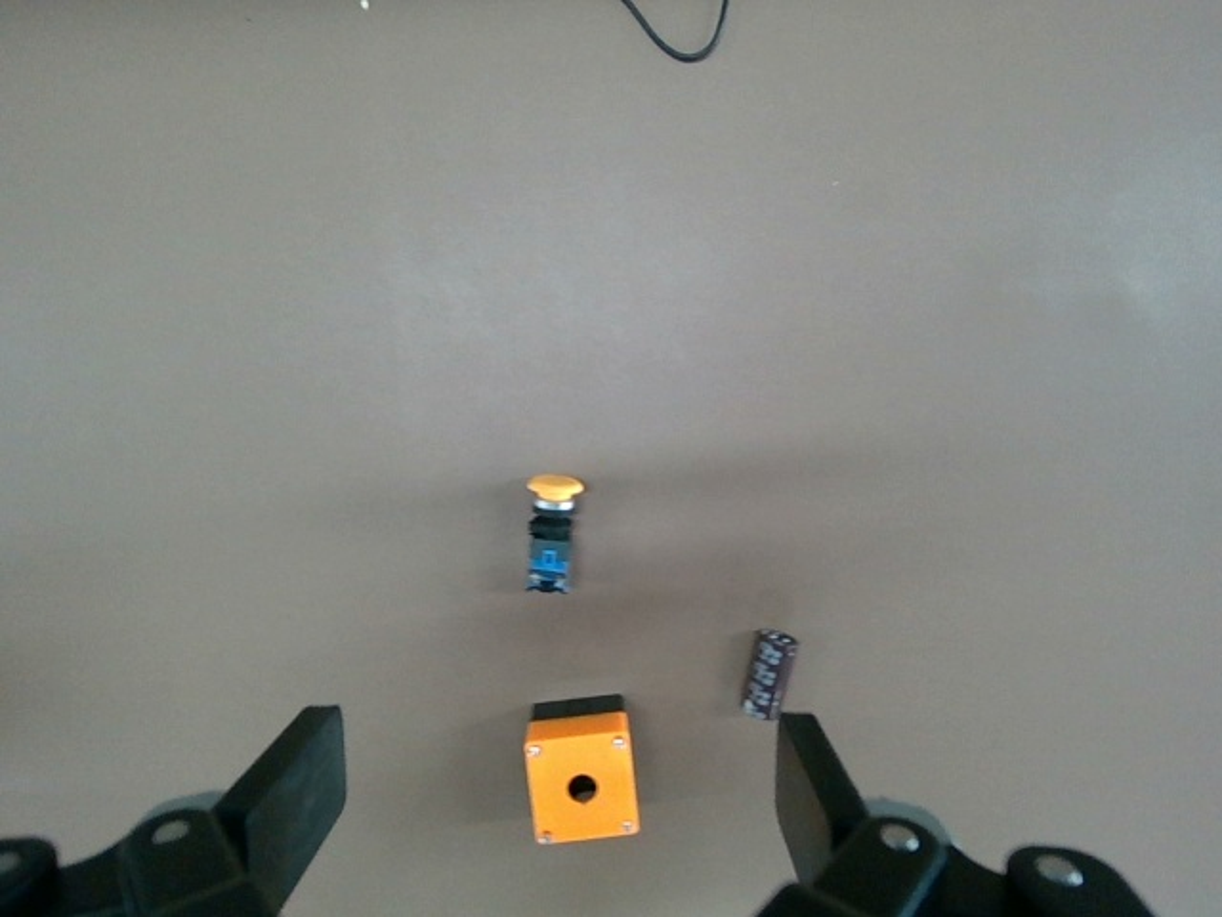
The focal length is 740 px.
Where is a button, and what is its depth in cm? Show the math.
Pixel: (550, 533)
Edges: (556, 474), (556, 593)
Apparent size = 593 - 474 = 119 px
Real size ≈ 8.5 cm
Depth = focal length * real size / apparent size = 740 * 8.5 / 119 = 52.9 cm
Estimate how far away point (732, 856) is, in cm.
59.1
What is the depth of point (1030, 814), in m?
0.595
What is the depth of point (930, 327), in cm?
54.3
